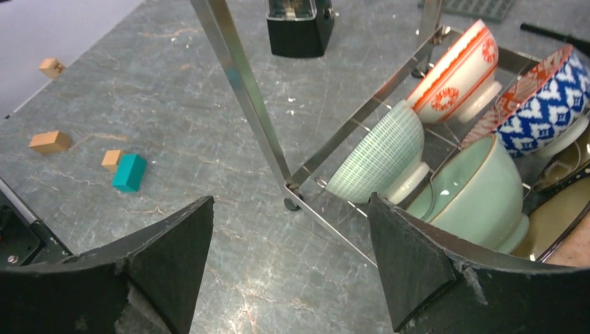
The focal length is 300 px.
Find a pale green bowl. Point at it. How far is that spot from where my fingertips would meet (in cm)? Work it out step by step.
Where the fingertips would meet: at (290, 201), depth ≈ 15.0 cm
Pale green bowl: at (476, 210), depth ≈ 19.6 cm
Forward = object depth - fingertip depth = 19.6 - 15.0 = 4.6 cm
Right of the fingertips ≈ 12.2 cm
Down from the fingertips ≈ 1.1 cm
Straight-line distance = √(forward² + right² + down²) = √(4.6² + 12.2² + 1.1²) = 13.1 cm
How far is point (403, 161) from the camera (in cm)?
24.5
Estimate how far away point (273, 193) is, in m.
0.384
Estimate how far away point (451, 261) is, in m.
0.071
